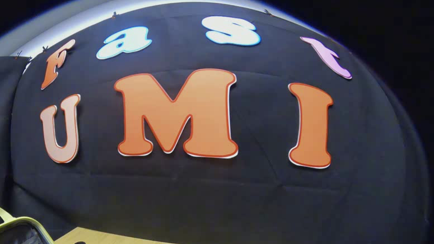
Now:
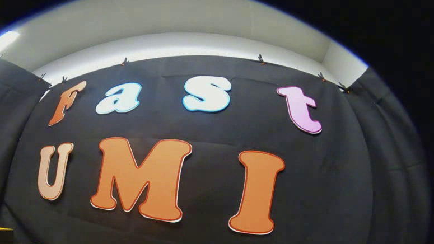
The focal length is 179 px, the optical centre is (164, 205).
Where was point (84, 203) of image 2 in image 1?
[110, 155]
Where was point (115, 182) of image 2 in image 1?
[146, 122]
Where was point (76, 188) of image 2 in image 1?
[96, 141]
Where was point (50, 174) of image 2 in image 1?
[58, 135]
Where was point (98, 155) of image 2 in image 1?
[116, 98]
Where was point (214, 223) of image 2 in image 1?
[273, 156]
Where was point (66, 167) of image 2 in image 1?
[77, 121]
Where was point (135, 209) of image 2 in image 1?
[179, 148]
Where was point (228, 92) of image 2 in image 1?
[254, 30]
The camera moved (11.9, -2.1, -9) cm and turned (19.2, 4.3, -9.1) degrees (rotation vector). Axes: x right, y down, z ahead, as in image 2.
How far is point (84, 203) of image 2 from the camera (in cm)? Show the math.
Match in image 1: (110, 155)
Lens distortion: too large to triangulate
Depth by eye ≈ 67.3 cm
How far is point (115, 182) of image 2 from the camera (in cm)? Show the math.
Match in image 1: (146, 122)
Lens distortion: too large to triangulate
Depth by eye ≈ 62.6 cm
